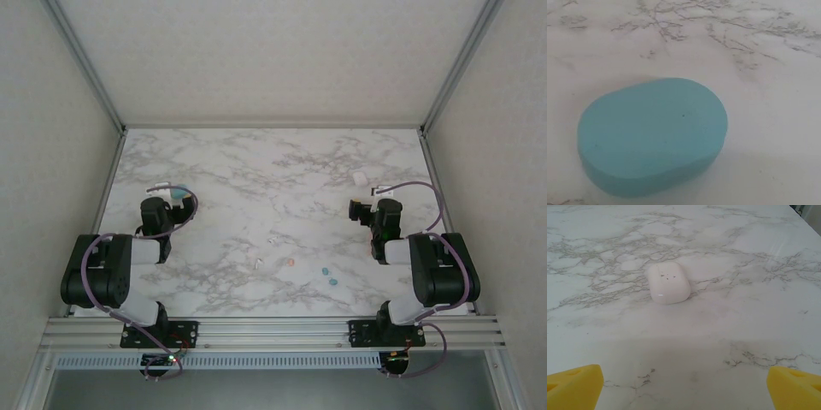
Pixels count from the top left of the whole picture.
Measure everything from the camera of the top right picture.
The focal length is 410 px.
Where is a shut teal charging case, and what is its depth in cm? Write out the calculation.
Pixel: (651, 135)
Edges: (580, 159), (726, 113)
Apparent span = sqrt((726 - 580)^2 + (159 - 113)^2) = 153 px
Actual span ≈ 6.0 cm
Depth = focal length * actual span / apparent span = 410 * 6.0 / 153 = 16.1 cm
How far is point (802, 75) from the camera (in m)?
0.21
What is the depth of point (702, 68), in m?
0.21
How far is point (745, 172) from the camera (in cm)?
17.5
